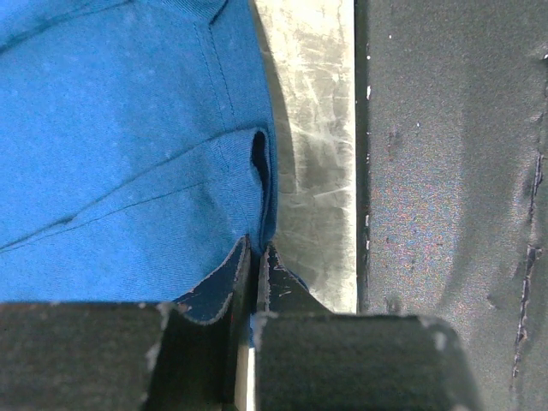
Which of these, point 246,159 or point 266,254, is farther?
point 246,159

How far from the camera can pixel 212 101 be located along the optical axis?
147 millimetres

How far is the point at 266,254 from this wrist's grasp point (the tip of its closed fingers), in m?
0.029

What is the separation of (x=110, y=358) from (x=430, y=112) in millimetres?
134

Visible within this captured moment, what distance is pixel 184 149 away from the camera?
155 mm

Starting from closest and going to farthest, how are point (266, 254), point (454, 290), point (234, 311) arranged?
point (234, 311) < point (266, 254) < point (454, 290)

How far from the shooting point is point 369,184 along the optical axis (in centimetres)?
14.1

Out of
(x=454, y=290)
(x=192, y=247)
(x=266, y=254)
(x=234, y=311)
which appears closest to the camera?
(x=234, y=311)

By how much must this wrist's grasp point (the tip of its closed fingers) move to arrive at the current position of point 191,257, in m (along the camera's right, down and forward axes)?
(-0.034, 0.007, 0.015)

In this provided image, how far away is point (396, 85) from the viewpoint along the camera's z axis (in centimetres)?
13.0

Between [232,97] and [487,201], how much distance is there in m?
0.112

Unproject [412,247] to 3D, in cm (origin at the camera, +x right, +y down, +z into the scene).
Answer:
(5.9, 1.7, 14.2)

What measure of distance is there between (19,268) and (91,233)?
0.058 metres

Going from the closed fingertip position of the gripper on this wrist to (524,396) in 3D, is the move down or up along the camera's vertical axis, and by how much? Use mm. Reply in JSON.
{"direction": "down", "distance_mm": 64}

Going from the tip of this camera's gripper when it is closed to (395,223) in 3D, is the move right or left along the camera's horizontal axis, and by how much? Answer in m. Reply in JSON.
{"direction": "right", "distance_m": 0.058}

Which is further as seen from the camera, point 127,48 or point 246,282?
point 127,48

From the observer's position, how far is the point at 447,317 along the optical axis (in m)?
0.145

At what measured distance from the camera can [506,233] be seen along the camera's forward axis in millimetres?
131

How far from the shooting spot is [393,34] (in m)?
0.126

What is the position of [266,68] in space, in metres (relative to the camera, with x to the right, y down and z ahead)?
(-0.003, -0.059, 0.140)

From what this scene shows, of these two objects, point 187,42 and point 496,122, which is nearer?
point 496,122

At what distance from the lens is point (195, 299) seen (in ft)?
0.266

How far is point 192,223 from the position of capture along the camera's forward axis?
16.0cm

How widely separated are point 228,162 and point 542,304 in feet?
0.465

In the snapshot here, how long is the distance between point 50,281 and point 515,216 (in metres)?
0.233

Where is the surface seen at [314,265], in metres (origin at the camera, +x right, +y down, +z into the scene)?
(0.019, 0.027, 0.155)
